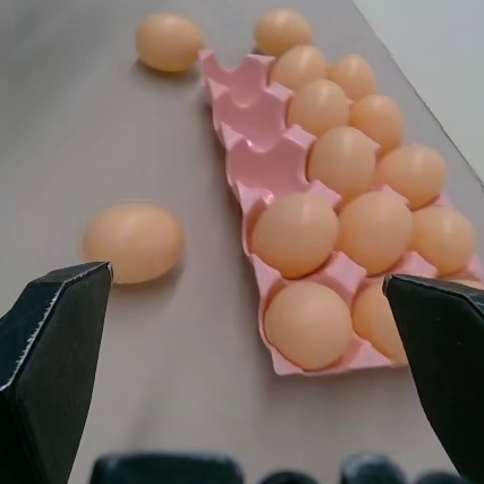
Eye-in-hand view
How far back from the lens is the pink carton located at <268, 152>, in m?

0.271 metres.

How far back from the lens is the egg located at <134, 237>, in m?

0.205 metres.

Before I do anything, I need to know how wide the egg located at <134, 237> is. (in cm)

4.8 centimetres.

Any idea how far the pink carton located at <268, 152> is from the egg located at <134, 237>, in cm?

10.9 centimetres.

